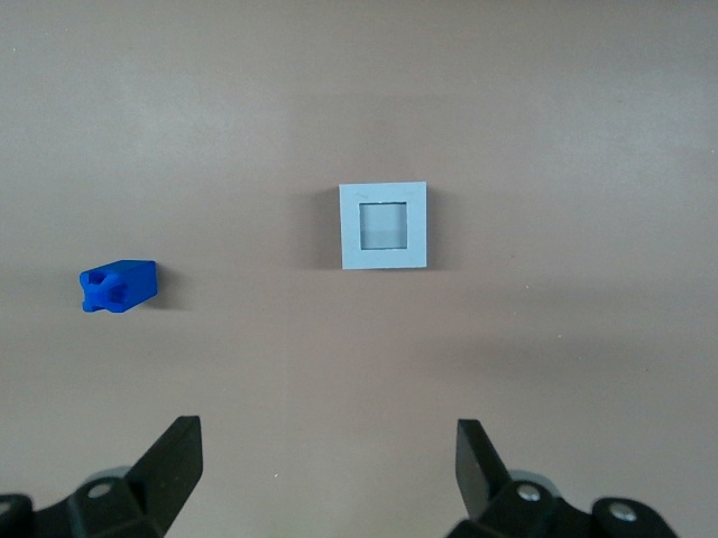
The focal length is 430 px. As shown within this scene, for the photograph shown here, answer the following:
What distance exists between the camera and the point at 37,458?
0.598 meters

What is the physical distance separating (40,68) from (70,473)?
535 millimetres

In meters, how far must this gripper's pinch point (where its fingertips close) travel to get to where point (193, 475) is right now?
0.050

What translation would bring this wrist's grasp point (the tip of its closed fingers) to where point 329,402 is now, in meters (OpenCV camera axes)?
(-0.037, 0.126, 0.426)

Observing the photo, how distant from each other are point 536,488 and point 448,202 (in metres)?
0.461

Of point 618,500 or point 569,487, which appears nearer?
point 618,500

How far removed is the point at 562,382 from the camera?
574 millimetres

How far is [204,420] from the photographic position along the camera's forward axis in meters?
0.587

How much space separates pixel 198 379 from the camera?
1.891 feet

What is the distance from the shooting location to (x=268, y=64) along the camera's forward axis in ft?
1.651

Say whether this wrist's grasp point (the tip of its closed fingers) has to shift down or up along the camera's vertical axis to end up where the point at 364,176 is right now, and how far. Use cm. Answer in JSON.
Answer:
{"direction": "up", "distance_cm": 16.7}

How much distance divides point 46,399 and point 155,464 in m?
0.616

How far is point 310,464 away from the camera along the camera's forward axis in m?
0.599

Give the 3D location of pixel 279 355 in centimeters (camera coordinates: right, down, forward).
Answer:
(-11.1, 11.4, 56.9)

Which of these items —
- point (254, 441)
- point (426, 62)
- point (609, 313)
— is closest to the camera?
point (426, 62)

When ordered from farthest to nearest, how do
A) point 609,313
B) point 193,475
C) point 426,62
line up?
point 609,313 > point 426,62 > point 193,475

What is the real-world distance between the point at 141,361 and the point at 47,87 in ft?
1.162

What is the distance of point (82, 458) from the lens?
23.57 inches

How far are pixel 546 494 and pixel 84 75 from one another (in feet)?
2.038

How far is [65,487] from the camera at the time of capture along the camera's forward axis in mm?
607

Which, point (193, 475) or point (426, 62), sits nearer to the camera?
point (193, 475)

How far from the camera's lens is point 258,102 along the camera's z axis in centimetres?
51.1

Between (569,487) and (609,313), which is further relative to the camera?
(569,487)

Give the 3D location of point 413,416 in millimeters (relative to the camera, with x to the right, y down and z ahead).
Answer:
(67, 199, 585)

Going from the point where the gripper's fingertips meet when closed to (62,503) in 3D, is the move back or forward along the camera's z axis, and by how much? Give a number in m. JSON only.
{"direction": "back", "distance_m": 0.059}

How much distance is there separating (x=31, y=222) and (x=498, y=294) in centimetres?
59.7

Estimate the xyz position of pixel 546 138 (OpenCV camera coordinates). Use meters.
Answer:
(0.220, -0.158, 0.517)
